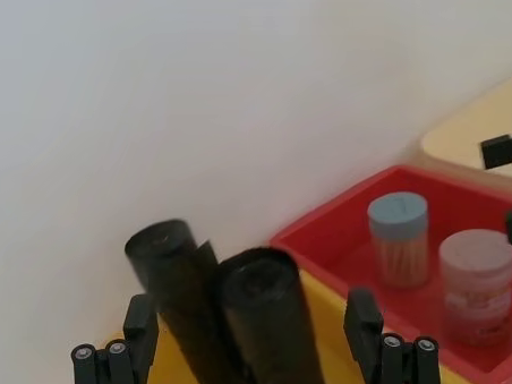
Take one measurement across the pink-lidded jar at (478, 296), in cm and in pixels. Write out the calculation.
Actual span ≈ 9.0 cm
Endpoints: (478, 229), (478, 344)
Span in pixels = 344 − 229 = 115 px
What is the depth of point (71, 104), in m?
0.32
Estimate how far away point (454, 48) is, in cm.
49.0
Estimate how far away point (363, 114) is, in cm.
46.3
